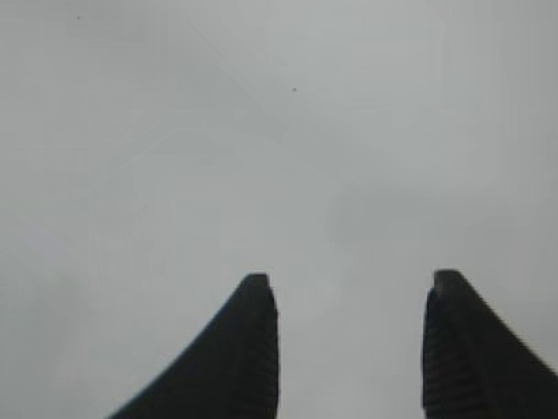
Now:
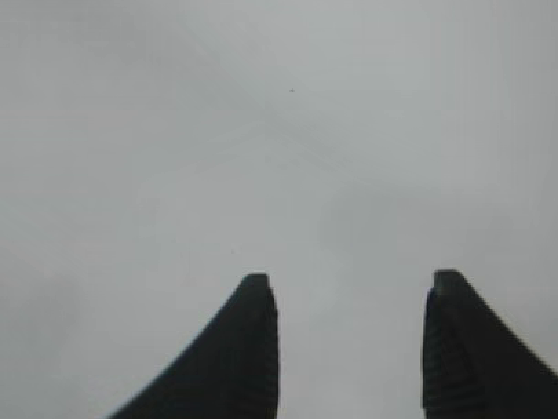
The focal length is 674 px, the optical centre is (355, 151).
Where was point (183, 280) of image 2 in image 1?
[185, 280]
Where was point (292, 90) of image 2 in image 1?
[293, 90]
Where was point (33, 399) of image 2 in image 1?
[35, 398]
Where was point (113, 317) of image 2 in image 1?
[114, 317]
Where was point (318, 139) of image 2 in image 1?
[320, 139]
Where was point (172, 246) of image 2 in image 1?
[174, 245]
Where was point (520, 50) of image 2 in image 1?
[522, 49]
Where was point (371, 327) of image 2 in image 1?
[372, 327]
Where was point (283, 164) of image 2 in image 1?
[284, 164]
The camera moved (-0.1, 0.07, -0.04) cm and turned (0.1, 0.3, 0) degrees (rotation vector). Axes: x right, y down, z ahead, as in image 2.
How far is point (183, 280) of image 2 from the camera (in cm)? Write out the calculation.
Same point in image 1: (185, 280)
Lens distortion: small
Without the rotation = (185, 280) rotated by (-0.1, -0.3, 0) degrees = (181, 281)
Shift in x = 181 - 183 = -2 px, too small to triangulate
Estimated depth ≈ 32.2 cm
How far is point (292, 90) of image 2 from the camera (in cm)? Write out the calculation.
Same point in image 1: (293, 90)
Lens distortion: small
Without the rotation = (293, 90) rotated by (-0.1, -0.3, 0) degrees = (289, 91)
Shift in x = 289 - 292 = -3 px, too small to triangulate
Estimated depth ≈ 33.2 cm
